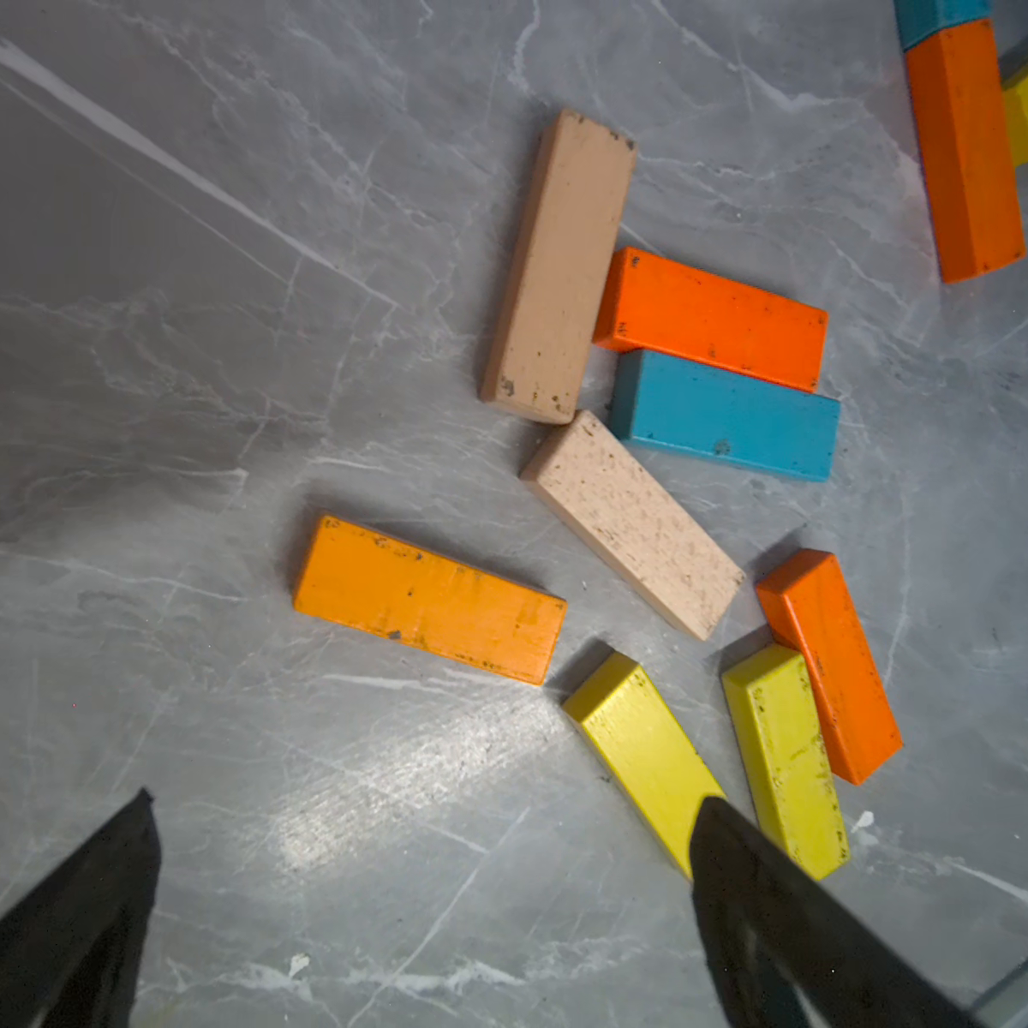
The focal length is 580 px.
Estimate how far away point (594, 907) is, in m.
0.218
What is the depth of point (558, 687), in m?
0.208
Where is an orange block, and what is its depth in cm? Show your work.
Pixel: (804, 597)
Opposite edges: (789, 558), (873, 771)
Apparent size = sqrt((873 - 789)**2 + (771 - 558)**2) = 229 px
Real size ~ 9.1 cm
Depth = focal length * real size / apparent size = 580 * 9.1 / 229 = 23.0 cm
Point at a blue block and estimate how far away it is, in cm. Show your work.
Pixel: (690, 409)
Opposite edges: (715, 460), (734, 374)
Apparent size = sqrt((734 - 715)**2 + (460 - 374)**2) = 88 px
Real size ~ 2.9 cm
Depth = focal length * real size / apparent size = 580 * 2.9 / 88 = 19.1 cm
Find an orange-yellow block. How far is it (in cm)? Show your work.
Pixel: (382, 587)
Opposite edges: (306, 560), (555, 643)
Apparent size = sqrt((555 - 306)**2 + (643 - 560)**2) = 262 px
Real size ~ 8.5 cm
Depth = focal length * real size / apparent size = 580 * 8.5 / 262 = 18.8 cm
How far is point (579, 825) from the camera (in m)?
0.214
